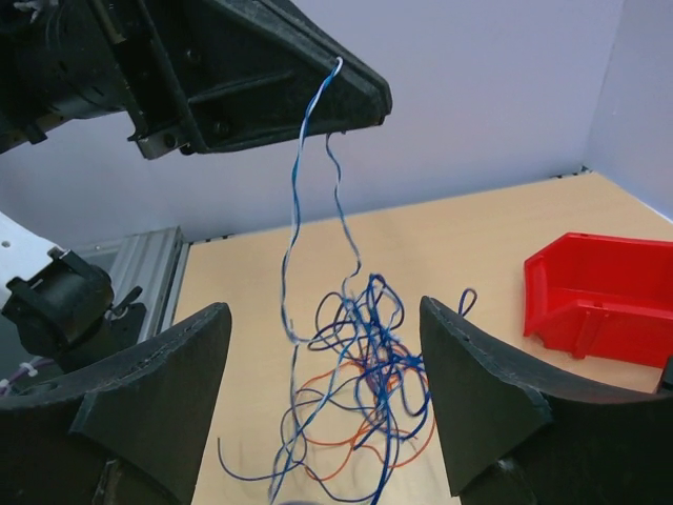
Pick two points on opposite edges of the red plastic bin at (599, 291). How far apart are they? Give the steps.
Real size ≈ 13.1 cm
Opposite edges: (594, 355), (605, 236)
Apparent size = √((605 − 594)² + (355 − 236)²) = 120 px
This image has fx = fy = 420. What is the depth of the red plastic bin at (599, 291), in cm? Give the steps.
Depth = focal length × real size / apparent size = 420 × 13.1 / 120 = 45.9 cm
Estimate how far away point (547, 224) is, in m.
0.609
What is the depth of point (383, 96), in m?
0.154
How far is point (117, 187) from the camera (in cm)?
66.5
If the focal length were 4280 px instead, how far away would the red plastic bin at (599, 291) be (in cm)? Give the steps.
Depth = focal length × real size / apparent size = 4280 × 13.1 / 120 = 467.2 cm
